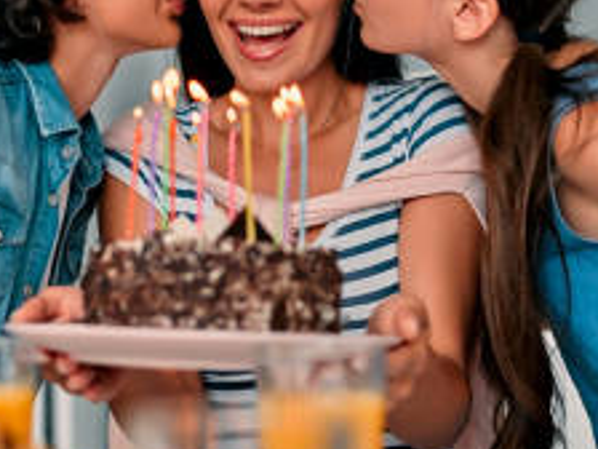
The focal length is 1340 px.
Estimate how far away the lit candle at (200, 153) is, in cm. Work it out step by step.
Opposite edges: (196, 80), (204, 212)
Real size ≈ 15.7 cm
Size in pixels = sqrt((204 - 196)^2 + (212 - 80)^2) = 132 px
Distance = focal length * real size / size in pixels = 1340 * 15.7 / 132 = 159.4 cm
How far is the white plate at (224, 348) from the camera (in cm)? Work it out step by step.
Opposite edges: (9, 336), (390, 346)
Real size ≈ 28.0 cm
Size in pixels = sqrt((390 - 9)^2 + (346 - 336)^2) = 381 px
Distance = focal length * real size / size in pixels = 1340 * 28.0 / 381 = 98.5 cm
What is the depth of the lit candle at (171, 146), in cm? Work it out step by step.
Opposite edges: (171, 68), (171, 223)
Real size ≈ 15.5 cm
Size in pixels = 223 - 68 = 155 px
Distance = focal length * real size / size in pixels = 1340 * 15.5 / 155 = 134.0 cm
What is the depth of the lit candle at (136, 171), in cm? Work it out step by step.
Opposite edges: (137, 107), (140, 235)
Real size ≈ 16.1 cm
Size in pixels = sqrt((140 - 137)^2 + (235 - 107)^2) = 128 px
Distance = focal length * real size / size in pixels = 1340 * 16.1 / 128 = 168.5 cm
